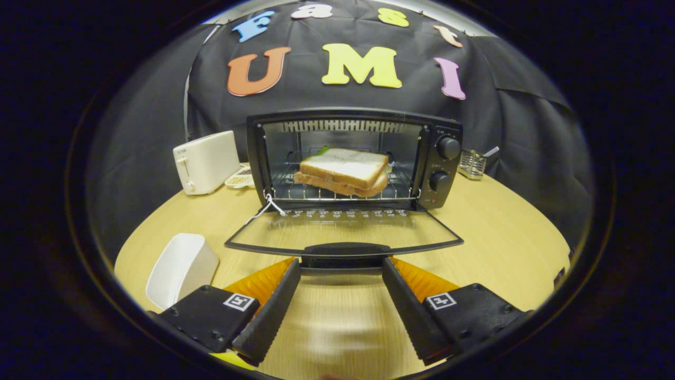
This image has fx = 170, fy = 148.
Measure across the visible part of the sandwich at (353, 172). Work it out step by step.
Actual size ≈ 14.2 cm
Opposite edges: (300, 165), (387, 178)
Size in pixels = √((387 − 300)² + (178 − 165)²) = 88 px
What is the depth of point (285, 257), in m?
0.197
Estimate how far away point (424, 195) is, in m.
0.265
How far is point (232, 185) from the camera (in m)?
0.378
